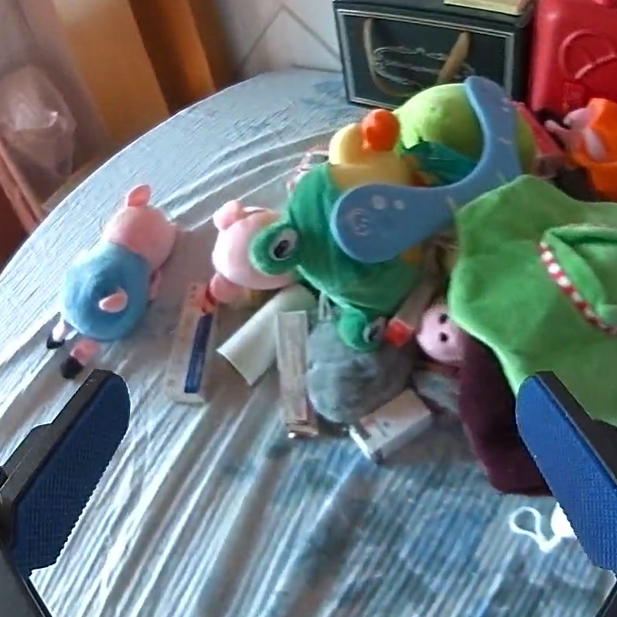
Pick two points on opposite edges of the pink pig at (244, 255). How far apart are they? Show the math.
Actual size ≈ 9.0 cm
Edge pixels: (231, 200), (252, 290)
Size in pixels = √((252 − 231)² + (290 − 200)²) = 92 px
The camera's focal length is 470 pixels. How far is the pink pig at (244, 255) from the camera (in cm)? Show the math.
Depth = focal length × actual size / size in pixels = 470 × 9.0 / 92 = 46.0 cm
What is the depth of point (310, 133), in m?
0.680
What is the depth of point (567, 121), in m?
0.398
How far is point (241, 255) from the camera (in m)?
0.416
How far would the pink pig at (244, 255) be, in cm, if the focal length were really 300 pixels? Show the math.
Depth = focal length × actual size / size in pixels = 300 × 9.0 / 92 = 29.3 cm
